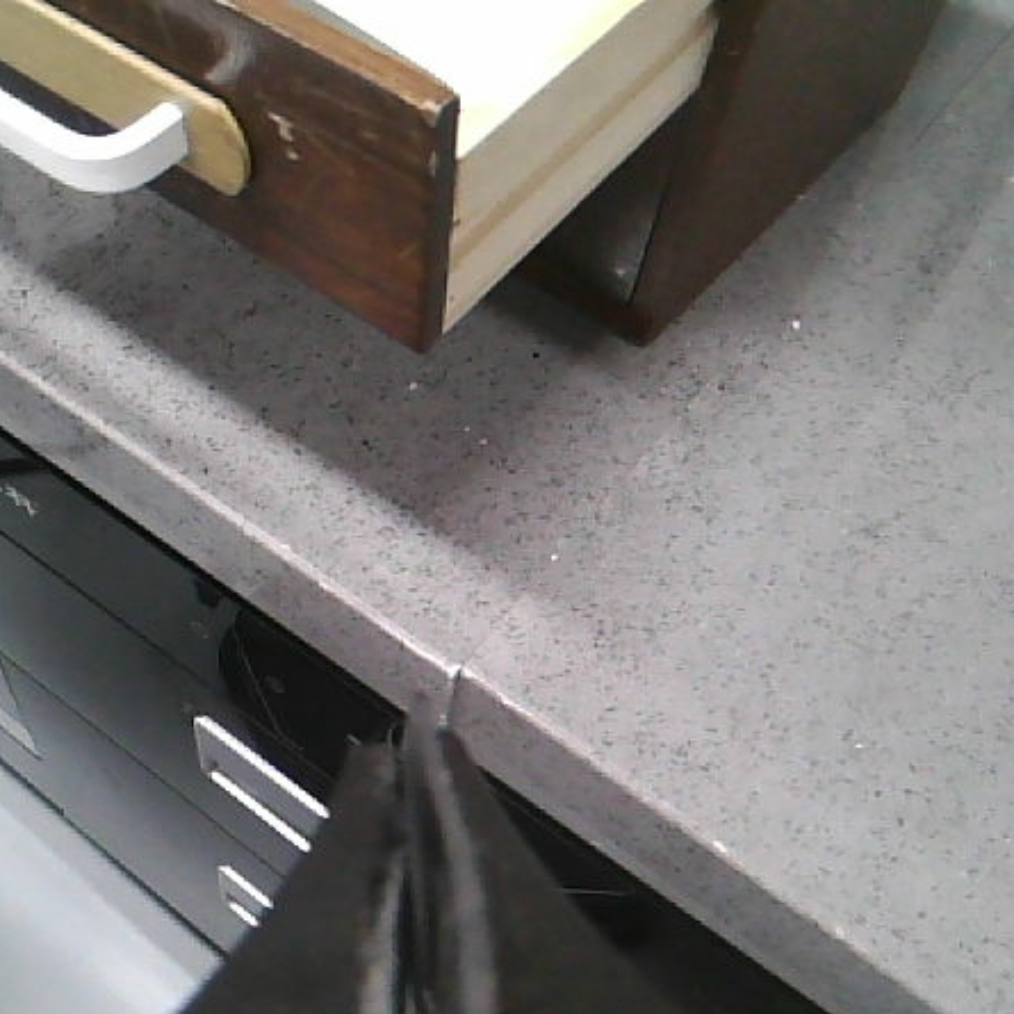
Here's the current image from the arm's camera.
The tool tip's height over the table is twenty-one centimetres.
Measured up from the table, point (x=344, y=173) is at fifteen centimetres.
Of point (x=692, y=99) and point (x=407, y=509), point (x=407, y=509) is lower.
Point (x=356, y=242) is thirteen centimetres above the table.
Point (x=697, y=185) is eight centimetres above the table.
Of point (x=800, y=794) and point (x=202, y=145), point (x=202, y=145) is higher.
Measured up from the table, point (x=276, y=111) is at sixteen centimetres.
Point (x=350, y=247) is thirteen centimetres above the table.
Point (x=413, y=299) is twelve centimetres above the table.
